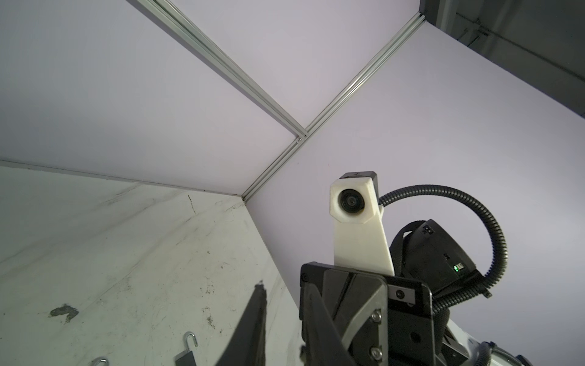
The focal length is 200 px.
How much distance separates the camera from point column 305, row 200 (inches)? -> I'd say 33.6in.
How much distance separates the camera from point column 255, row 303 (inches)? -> I'd say 3.1in.
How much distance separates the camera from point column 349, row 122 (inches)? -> I'd say 31.5in.
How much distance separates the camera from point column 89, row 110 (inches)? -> I'd say 16.0in.
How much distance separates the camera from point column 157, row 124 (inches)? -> I'd say 19.8in.
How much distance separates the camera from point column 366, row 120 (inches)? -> I'd say 30.4in.
